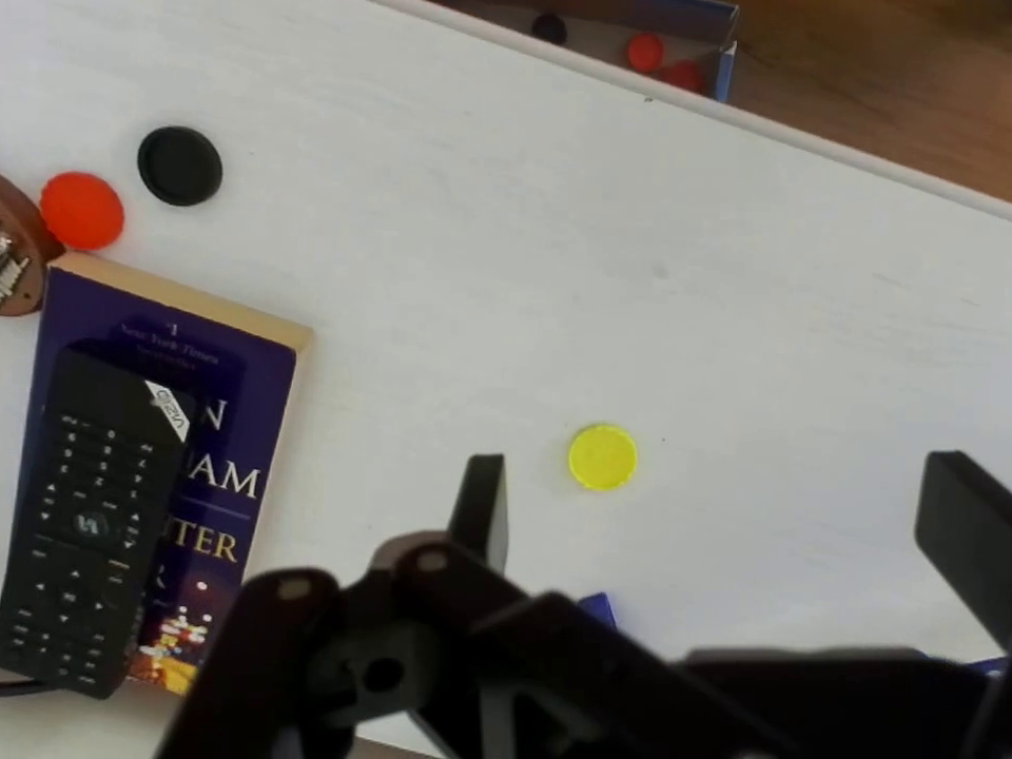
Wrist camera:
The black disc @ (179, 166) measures 3.3 centimeters across.
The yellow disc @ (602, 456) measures 3.3 centimeters across.
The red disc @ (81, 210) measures 3.3 centimeters across.
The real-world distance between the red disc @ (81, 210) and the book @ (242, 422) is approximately 11.0 centimeters.
